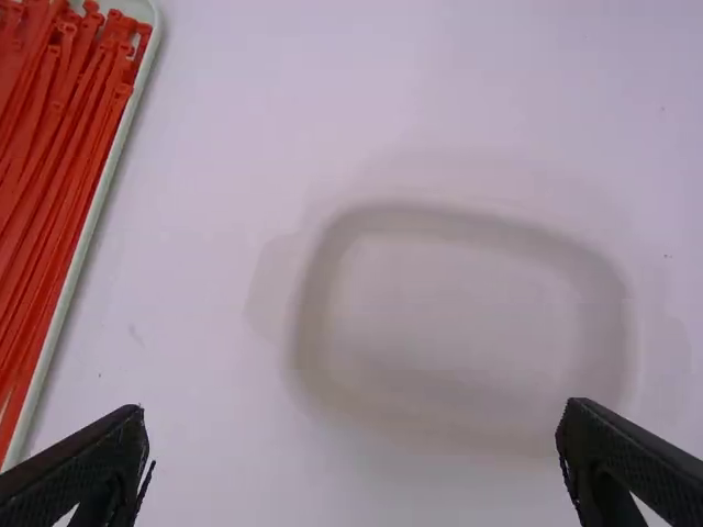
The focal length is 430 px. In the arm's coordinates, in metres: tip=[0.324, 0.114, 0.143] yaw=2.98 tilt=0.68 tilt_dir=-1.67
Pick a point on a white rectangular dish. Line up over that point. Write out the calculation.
White rectangular dish: at (147, 17)
Going straight down, the gripper lands at: (371, 388)
Gap right in the picture ≈ -0.166 m
Gap up in the picture ≈ 0.275 m
Picture right, in the arm's axes = (cos(yaw), sin(yaw)) = (cos(2.98), sin(2.98)) = (-0.987, 0.161)
Picture up, in the arm's axes = (-sin(yaw), cos(yaw)) = (-0.161, -0.987)
Move = gap right × picture right + gap up × picture up = -0.166 × (-0.987, 0.161) + 0.275 × (-0.161, -0.987) = (0.120, -0.298) m
New position = tip + move = (0.324, 0.114) + (0.120, -0.298) = (0.444, -0.184) m
Length of the move = √(0.120² + (-0.298)²) = 0.321 m
Lined up already (within 0.02 m)? 0.321 ≥ 0.02, so no
